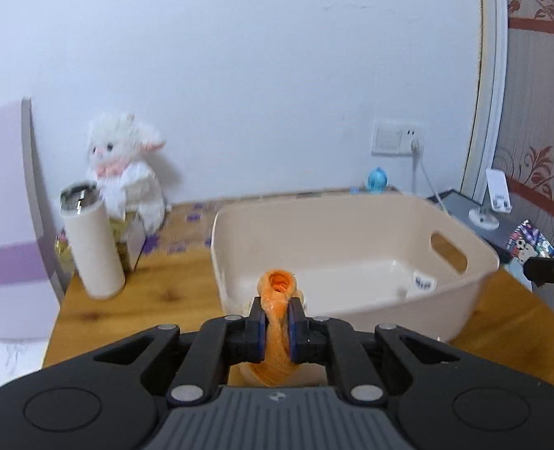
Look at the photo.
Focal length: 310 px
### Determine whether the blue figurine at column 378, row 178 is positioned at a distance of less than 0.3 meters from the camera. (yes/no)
no

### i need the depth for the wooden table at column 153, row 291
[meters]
0.407 meters

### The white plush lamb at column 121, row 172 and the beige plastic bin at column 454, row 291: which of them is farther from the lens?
the white plush lamb

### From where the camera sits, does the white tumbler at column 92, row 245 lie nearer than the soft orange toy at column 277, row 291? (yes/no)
no

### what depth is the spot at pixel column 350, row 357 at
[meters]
0.075 meters

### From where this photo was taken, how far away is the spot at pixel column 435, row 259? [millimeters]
392 millimeters

